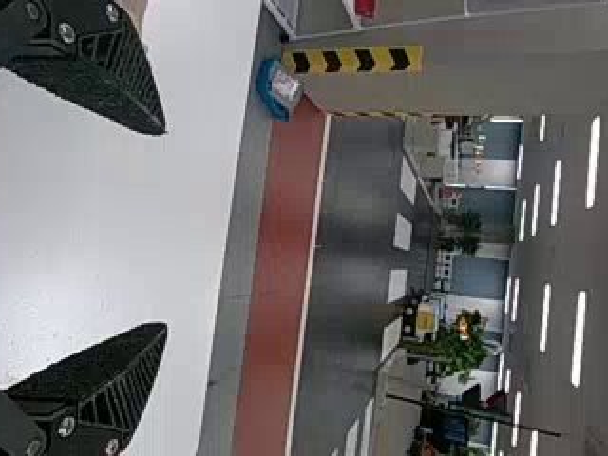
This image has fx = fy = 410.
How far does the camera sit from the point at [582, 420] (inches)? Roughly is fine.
It's 199 inches away.
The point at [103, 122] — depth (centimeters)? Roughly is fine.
Around 37 centimeters.
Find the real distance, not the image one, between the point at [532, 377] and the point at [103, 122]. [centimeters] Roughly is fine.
Around 989 centimeters.
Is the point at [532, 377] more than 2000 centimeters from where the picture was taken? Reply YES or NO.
NO
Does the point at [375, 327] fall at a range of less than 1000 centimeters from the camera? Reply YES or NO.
YES
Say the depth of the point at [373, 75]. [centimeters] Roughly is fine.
It's 233 centimeters away.
